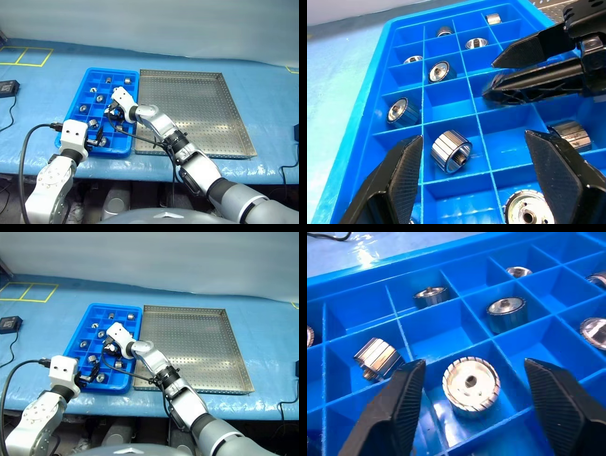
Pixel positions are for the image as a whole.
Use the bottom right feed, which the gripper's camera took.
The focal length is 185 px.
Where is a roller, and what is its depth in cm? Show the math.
Position in the image: (471, 383)
Endpoints: (447, 398), (497, 374)
Span in pixels = √((497 − 447)² + (398 − 374)²) = 55 px
True span ≈ 3.6 cm
Distance from the camera = focal length × true span / span in pixels = 185 × 3.6 / 55 = 12.1 cm
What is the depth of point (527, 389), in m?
0.112
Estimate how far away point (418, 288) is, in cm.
18.8
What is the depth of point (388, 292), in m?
0.171
